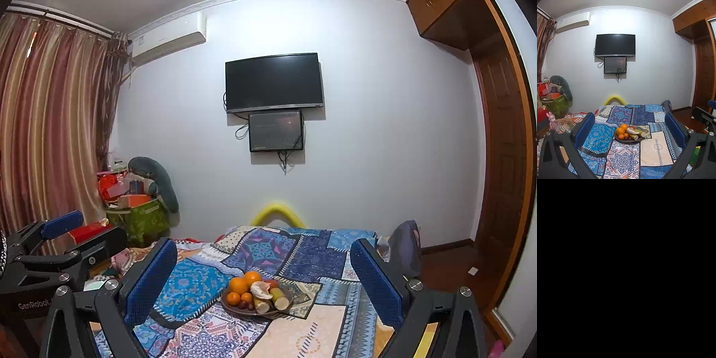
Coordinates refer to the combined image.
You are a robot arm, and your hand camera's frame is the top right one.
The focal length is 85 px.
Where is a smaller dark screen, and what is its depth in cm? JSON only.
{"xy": [615, 65], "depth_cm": 141.0}
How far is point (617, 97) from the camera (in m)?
1.57
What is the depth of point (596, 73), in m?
1.45
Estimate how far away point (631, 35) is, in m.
1.37
